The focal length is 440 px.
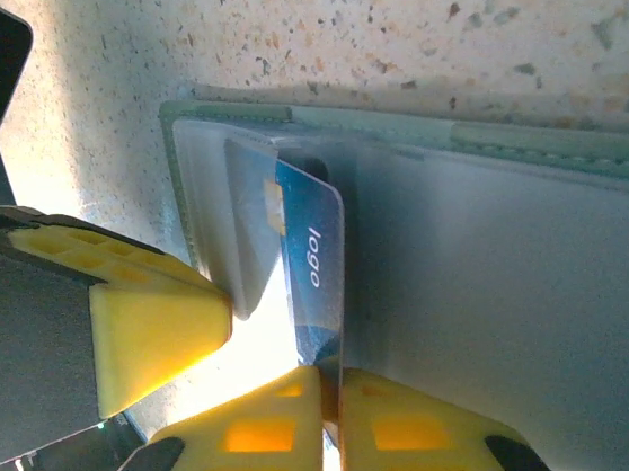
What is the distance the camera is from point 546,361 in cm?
7.3

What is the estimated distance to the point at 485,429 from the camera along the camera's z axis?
64 millimetres

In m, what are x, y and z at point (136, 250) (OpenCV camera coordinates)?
(-0.058, 0.005, 0.145)

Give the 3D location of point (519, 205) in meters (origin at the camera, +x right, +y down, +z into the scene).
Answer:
(0.032, -0.005, 0.069)

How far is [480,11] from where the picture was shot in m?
0.064

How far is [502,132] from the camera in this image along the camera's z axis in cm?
6.7

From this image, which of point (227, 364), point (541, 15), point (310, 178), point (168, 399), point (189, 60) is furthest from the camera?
point (168, 399)

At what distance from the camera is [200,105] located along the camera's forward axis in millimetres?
134

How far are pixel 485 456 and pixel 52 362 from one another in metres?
0.100

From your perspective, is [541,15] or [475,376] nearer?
[541,15]

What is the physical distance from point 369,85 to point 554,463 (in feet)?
0.253

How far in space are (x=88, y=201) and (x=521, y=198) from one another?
266 mm

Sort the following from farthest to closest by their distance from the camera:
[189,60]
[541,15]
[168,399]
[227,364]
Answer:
[168,399] > [227,364] > [189,60] > [541,15]

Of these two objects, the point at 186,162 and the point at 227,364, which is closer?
the point at 186,162

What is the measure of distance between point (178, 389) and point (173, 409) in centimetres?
3.5

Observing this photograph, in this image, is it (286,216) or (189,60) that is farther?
(189,60)

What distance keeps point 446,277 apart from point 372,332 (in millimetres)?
28

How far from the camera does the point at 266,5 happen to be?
99 mm

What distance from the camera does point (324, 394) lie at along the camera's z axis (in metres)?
0.084

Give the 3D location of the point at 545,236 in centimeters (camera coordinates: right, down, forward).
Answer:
(3.6, 0.0, 6.7)

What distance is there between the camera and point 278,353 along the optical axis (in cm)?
14.2

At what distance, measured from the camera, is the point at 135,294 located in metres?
0.113

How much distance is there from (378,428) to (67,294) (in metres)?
0.080
